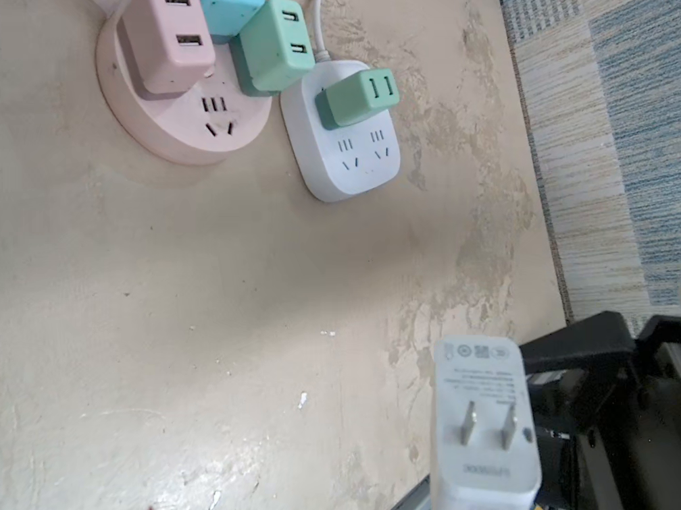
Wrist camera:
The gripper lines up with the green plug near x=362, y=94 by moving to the right.
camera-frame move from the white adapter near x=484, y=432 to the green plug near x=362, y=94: 3.4 cm left, 14.9 cm up and 15.4 cm forward
